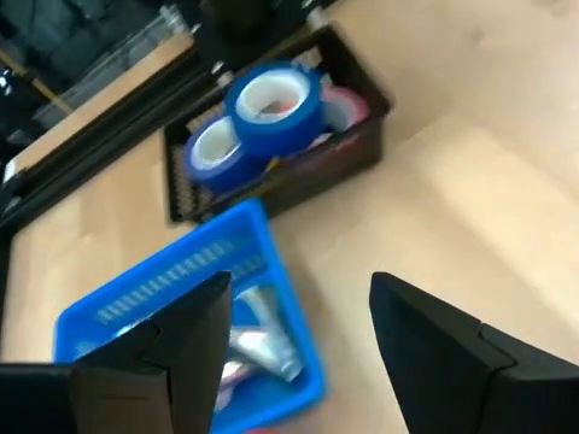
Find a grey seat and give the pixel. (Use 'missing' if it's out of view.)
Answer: missing
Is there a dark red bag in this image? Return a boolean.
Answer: false
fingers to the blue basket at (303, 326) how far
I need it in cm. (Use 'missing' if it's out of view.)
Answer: My estimate: 7.1 cm.
